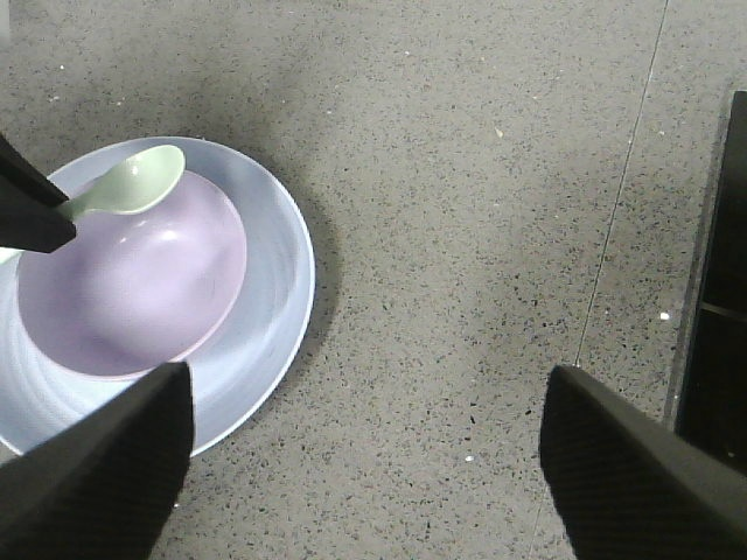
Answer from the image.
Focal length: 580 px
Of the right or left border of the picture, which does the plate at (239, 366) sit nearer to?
left
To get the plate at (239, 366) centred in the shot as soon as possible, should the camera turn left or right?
left
